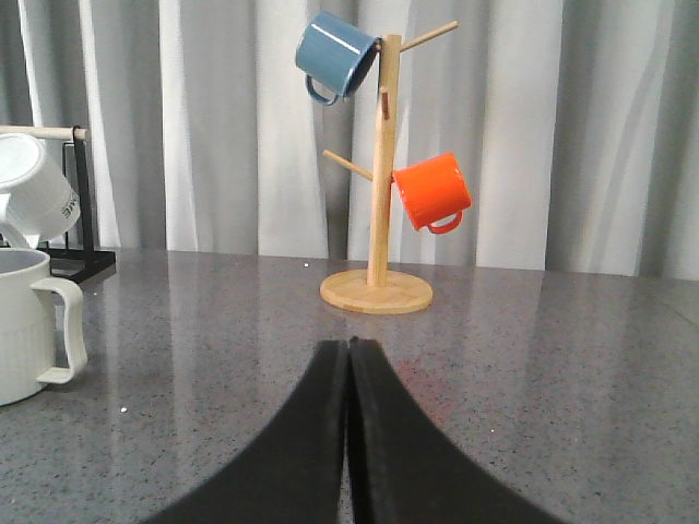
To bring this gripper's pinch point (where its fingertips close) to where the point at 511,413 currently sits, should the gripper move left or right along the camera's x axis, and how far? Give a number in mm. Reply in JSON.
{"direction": "right", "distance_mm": 119}

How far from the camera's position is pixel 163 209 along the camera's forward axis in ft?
2.663

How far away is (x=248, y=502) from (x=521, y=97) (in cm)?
71.5

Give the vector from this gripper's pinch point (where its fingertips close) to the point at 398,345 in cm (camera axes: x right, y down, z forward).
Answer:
(4.5, 5.8, 38.5)

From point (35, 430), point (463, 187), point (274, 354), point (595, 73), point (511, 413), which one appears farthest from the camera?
point (595, 73)

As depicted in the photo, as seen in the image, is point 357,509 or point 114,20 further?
point 114,20

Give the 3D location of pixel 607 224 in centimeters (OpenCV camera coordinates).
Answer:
(35.6, -3.4, 73.8)

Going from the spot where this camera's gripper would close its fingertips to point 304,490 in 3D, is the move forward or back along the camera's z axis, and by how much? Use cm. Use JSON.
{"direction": "back", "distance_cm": 5.2}

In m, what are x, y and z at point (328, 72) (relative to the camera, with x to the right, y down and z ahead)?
(-0.019, -0.184, 0.563)

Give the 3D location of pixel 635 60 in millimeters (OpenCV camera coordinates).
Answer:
(359, -235, 675)

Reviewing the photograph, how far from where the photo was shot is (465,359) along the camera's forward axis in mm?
479

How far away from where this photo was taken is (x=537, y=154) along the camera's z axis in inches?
28.09

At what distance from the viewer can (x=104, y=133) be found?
756 mm

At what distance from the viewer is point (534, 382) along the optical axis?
0.443m

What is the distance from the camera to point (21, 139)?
0.569m

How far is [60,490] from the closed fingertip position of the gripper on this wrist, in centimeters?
26.9

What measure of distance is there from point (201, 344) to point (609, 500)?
1.117ft

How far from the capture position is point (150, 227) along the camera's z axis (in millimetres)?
820

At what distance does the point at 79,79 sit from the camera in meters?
0.771

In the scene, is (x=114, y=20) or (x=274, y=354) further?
(x=114, y=20)

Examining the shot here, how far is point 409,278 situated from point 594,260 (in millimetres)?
286

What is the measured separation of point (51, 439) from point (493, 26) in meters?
0.656

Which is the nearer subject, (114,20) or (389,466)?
(389,466)

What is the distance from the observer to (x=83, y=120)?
78.8 centimetres

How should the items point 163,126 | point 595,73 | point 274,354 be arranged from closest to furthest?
point 274,354
point 595,73
point 163,126

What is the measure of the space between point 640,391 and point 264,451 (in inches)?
17.59

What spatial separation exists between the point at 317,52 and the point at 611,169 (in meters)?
0.421
